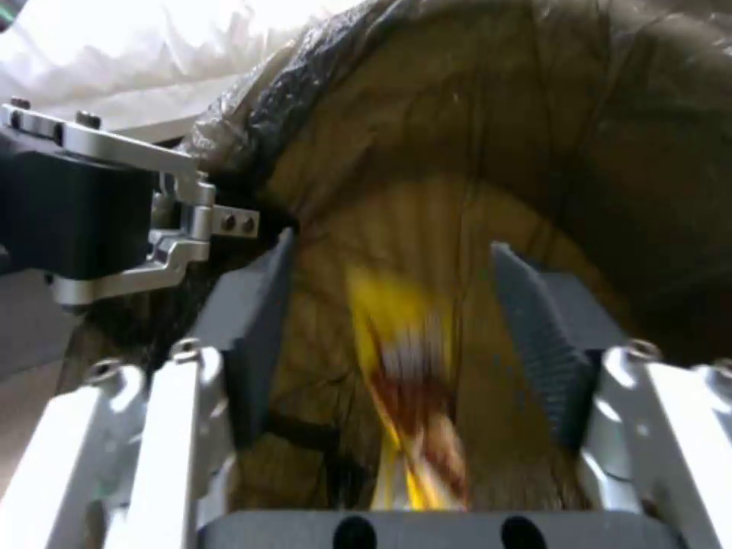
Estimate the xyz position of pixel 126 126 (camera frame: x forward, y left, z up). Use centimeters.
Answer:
(63.4, 41.3, 19.4)

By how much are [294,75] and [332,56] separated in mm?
16

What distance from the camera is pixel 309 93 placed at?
0.496 feet

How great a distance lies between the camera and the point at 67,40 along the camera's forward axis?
1.884 feet

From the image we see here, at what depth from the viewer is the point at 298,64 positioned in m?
0.148

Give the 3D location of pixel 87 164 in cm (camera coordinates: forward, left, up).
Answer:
(10.7, 8.1, 2.5)

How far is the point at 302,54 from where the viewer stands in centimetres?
14.8

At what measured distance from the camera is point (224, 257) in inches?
6.87

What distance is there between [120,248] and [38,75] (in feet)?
2.118

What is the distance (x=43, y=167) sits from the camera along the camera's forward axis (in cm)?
10.5

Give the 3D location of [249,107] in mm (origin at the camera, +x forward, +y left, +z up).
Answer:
(152, 48, 52)

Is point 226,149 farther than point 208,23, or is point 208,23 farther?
point 208,23

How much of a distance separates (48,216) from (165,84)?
0.644 m

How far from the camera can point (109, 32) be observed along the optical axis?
596 mm

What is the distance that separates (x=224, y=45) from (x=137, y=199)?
64.2 centimetres

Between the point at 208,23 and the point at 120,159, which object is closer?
the point at 120,159

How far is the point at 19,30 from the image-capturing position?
1.807 feet

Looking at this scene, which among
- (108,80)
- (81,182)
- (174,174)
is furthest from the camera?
(108,80)

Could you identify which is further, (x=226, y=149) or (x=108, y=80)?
(x=108, y=80)

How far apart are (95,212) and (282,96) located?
73 millimetres

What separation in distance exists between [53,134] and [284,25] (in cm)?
65.5

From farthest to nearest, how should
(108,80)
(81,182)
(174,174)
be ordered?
(108,80)
(174,174)
(81,182)

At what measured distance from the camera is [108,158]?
0.377ft
